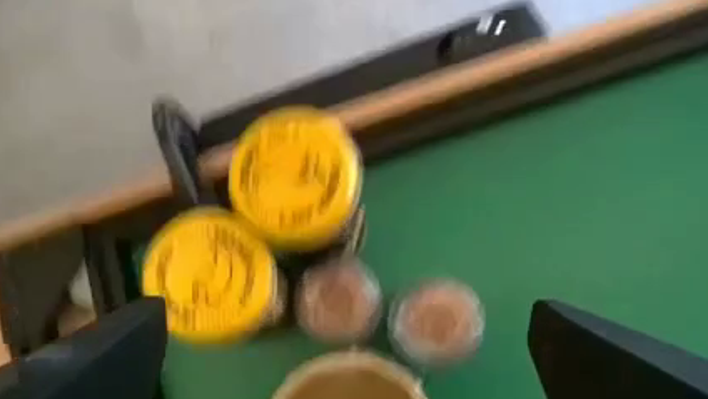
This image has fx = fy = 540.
The vector from the surface at (131,157) to the jars at (294,179) has a length of 44 inches.
From the look of it, the jars at (294,179) are 8 inches from the camera.
Comparing how far the surface at (131,157) and the surface at (396,126) are from the camera, the farther is the surface at (131,157).
The estimated depth of the surface at (77,30) from the camera is 50 inches.
